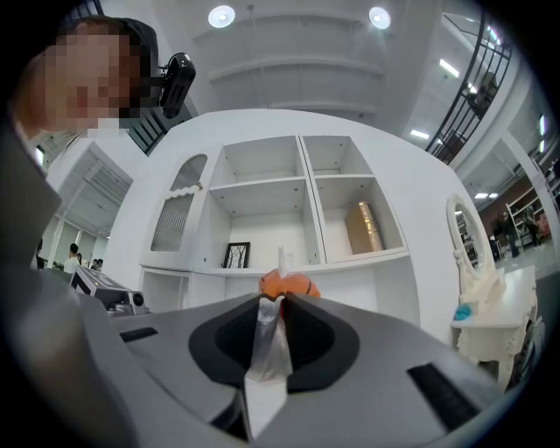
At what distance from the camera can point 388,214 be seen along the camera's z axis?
15.47 inches

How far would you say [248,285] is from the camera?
51.6 centimetres

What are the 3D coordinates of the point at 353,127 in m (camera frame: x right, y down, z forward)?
(0.664, -0.847, 0.929)

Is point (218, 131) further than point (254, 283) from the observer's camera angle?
Yes

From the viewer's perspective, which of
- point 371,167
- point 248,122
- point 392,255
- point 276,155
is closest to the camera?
point 392,255

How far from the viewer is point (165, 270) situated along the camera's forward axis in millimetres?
350

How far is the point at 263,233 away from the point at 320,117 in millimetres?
1242

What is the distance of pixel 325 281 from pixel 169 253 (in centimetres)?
59.7

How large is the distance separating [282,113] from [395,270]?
161.7 cm

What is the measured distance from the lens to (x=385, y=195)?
0.40 metres

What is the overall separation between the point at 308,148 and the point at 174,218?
2.344 feet

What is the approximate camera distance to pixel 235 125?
114.9 centimetres

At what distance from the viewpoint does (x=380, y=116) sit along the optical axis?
2.33 metres

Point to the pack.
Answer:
(284, 283)

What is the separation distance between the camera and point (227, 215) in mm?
618

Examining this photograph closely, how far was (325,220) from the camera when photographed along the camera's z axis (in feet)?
2.07

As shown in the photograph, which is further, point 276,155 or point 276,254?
point 276,155

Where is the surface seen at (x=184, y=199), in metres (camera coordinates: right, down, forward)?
(-0.389, -0.096, 0.468)
